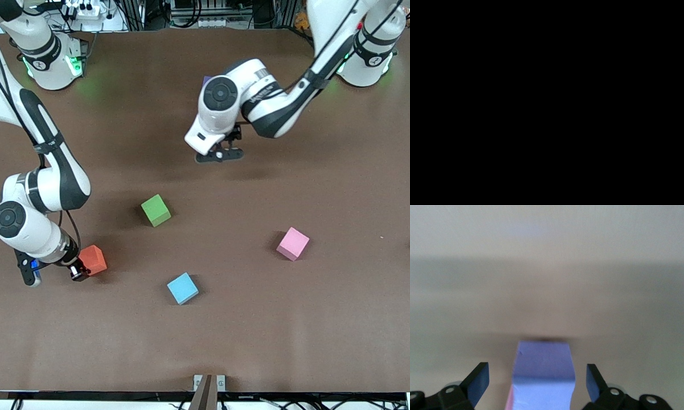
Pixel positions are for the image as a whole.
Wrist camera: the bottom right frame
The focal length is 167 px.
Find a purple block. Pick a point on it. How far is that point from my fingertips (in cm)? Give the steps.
Where the fingertips would meet: pixel (537, 371), depth ~ 16.4 cm
Purple block: pixel (544, 370), depth ~ 15.2 cm
Forward = object depth - fingertip depth = 15.2 - 16.4 = -1.2 cm
Right of the fingertips ~ 0.7 cm
Down from the fingertips ~ -0.6 cm
Distance = sqrt(forward**2 + right**2 + down**2) = sqrt((-1.2)**2 + 0.7**2 + (-0.6)**2) = 1.5 cm
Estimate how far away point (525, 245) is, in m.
0.153
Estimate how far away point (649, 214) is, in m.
0.144
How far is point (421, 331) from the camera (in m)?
0.190
